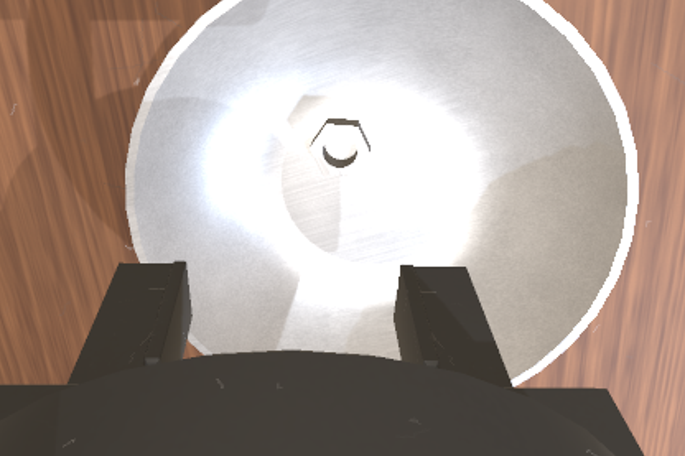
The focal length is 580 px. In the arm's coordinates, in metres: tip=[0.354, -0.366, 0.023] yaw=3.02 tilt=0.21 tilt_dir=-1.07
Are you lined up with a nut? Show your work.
Nut: at (336, 163)
Spot straight below the gripper: (333, 133)
Gap right in the picture ≈ 0.002 m
Gap up in the picture ≈ -0.010 m
Picture right, in the arm's axes = (cos(yaw), sin(yaw)) = (cos(3.02), sin(3.02)) = (-0.993, 0.121)
Picture up, in the arm's axes = (-sin(yaw), cos(yaw)) = (-0.121, -0.993)
Move = gap right * picture right + gap up * picture up = 0.002 * (-0.993, 0.121) + (-0.010) * (-0.121, -0.993) = (-0.001, 0.010) m
New position = tip + move = (0.354, -0.366) + (-0.001, 0.010) = (0.353, -0.356) m
Distance to move = sqrt((-0.001)^2 + 0.010^2) = 0.010 m
Lined up (within 0.02 m)? 0.010 < 0.02, so yes
